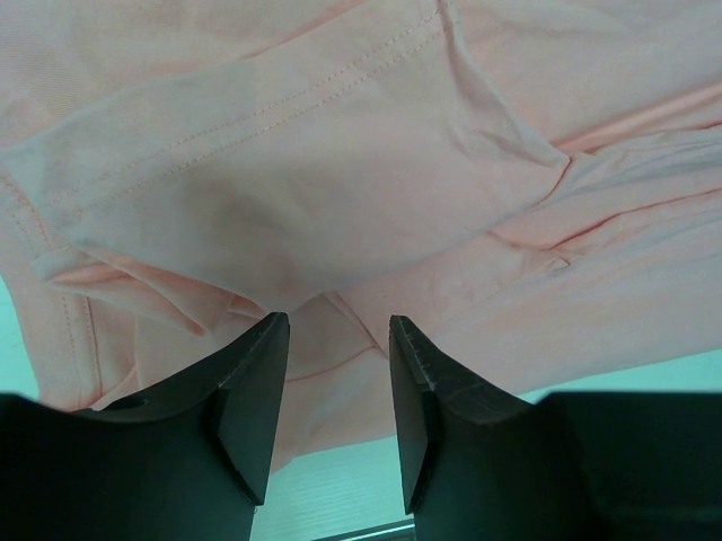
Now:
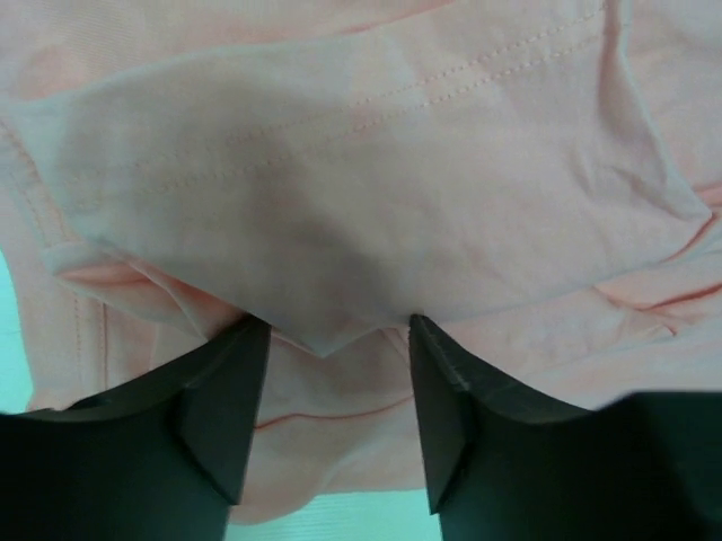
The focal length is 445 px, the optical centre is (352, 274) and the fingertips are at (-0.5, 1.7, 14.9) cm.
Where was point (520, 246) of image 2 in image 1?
[420, 206]
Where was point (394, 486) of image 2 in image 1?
[360, 438]
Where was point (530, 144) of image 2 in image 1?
[410, 123]
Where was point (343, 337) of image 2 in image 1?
[292, 303]
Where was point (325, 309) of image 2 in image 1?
[273, 278]
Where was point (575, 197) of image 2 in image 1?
[456, 160]
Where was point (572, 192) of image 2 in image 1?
[453, 156]
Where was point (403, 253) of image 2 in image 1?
[324, 224]
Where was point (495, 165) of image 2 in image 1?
[386, 143]
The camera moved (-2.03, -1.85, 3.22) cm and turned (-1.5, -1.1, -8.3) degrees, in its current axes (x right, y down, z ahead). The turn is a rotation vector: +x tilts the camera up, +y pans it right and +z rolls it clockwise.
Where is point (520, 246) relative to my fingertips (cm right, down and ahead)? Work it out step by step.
In image 1: (420, 206)
Lens distortion: small
Corrected for the turn = (420, 206) rotated by (1.5, 1.1, 8.3) degrees = (439, 205)
Parallax in x = 439 - 520 = -81 px
Pixels from centre = 439 - 352 = 87 px
Depth = (focal length * move right - pixels from centre * move ahead) / parallax = (445 * (-2.03) - 87 * 3.22) / (-81) = (-903.35 - 280.14) / (-81) = -1183.49 / (-81) = 14.6 cm
Right of the camera = (x - centre x) * depth / focal length = (520 - 352) * 14.6 / 445 = 5.5 cm
Down from the camera = (y - centre y) * depth / focal length = (246 - 274) * 14.6 / 445 = -0.9 cm
Offset = (right, down, depth) - fingertips = (5.5, -0.9, 14.6) - (-0.5, 1.7, 14.9) = (6.0, -2.6, -0.3) cm
Between the fingers? no
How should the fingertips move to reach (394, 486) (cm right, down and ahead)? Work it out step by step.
In image 1: (360, 438)
Lens distortion: small
Corrected for the turn = (360, 438) rotated by (1.5, 1.1, 8.3) degrees = (346, 425)
Parallax in y = 425 - 486 = -61 px
Pixels from centre = 425 - 274 = 151 px
Depth = (focal length * move down - pixels from centre * move ahead) / parallax = (445 * (-1.85) - 151 * 3.22) / (-61) = (-823.25 - 486.22) / (-61) = -1309.47 / (-61) = 21.5 cm
Right of the camera = (x - centre x) * depth / focal length = (394 - 352) * 21.5 / 445 = 2.0 cm
Down from the camera = (y - centre y) * depth / focal length = (486 - 274) * 21.5 / 445 = 10.2 cm
Offset = (right, down, depth) - fingertips = (2.0, 10.2, 21.5) - (-0.5, 1.7, 14.9) = (2.5, 8.5, 6.6) cm
Between the fingers? no
